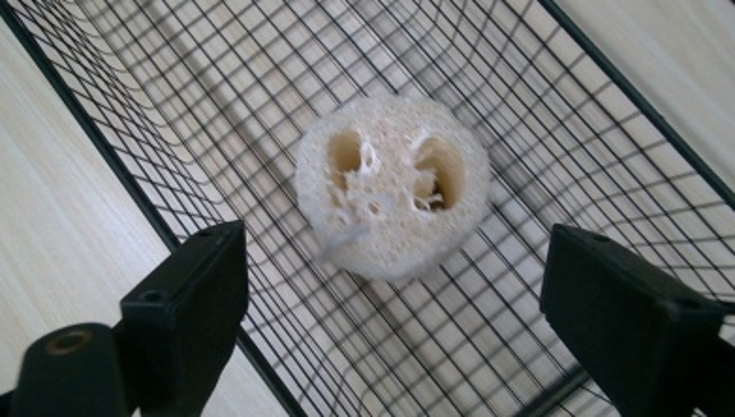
Looking at this photo, what's the depth of the pale loofah sponge in centimetres? Leave out the unit.
12.4
